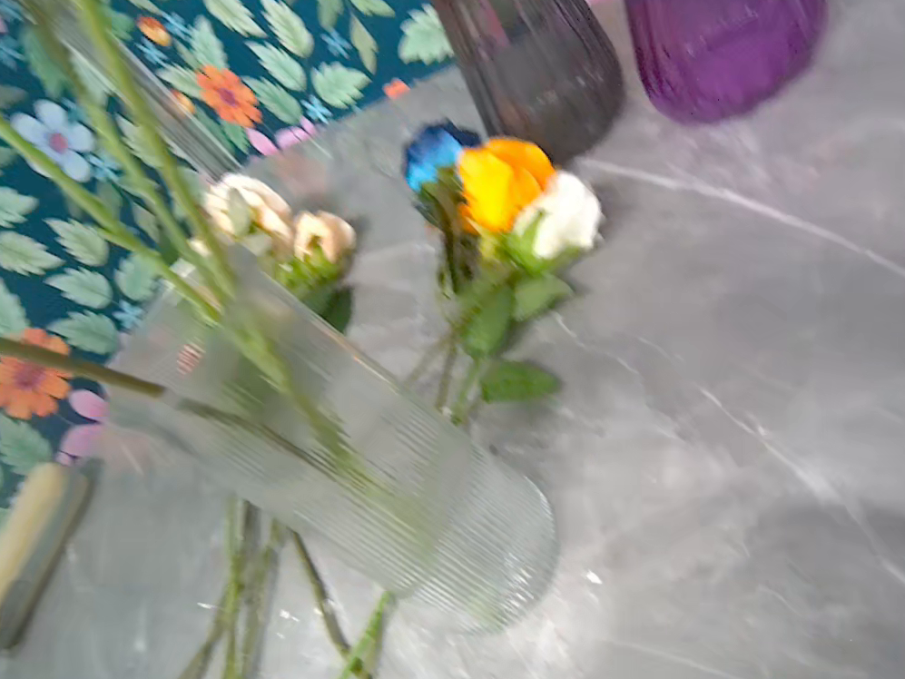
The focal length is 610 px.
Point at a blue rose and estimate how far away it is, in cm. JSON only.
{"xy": [442, 142], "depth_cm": 45.0}
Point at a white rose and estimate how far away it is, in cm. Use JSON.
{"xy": [569, 210], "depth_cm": 36.9}
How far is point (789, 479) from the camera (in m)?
0.262
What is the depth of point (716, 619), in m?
0.254
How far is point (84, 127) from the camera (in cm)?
80.0
